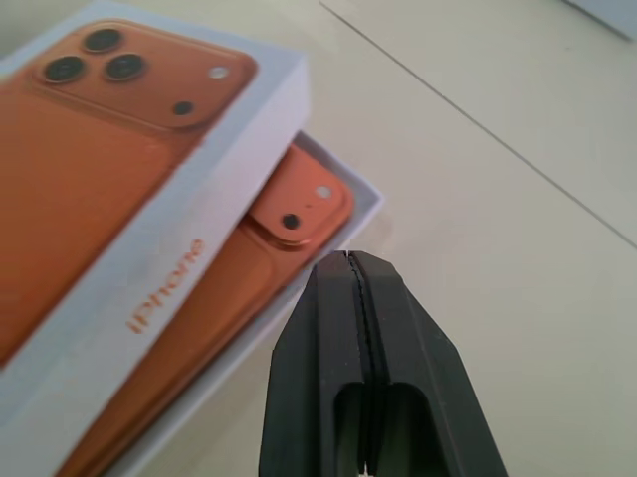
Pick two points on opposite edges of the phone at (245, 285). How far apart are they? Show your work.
True span ~ 12.4 cm
Edges: (137, 437), (328, 170)
Span in pixels = sqrt((328 - 137)**2 + (437 - 170)**2) = 328 px
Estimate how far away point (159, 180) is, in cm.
11.9
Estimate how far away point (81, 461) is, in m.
0.109
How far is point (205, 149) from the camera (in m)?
0.126
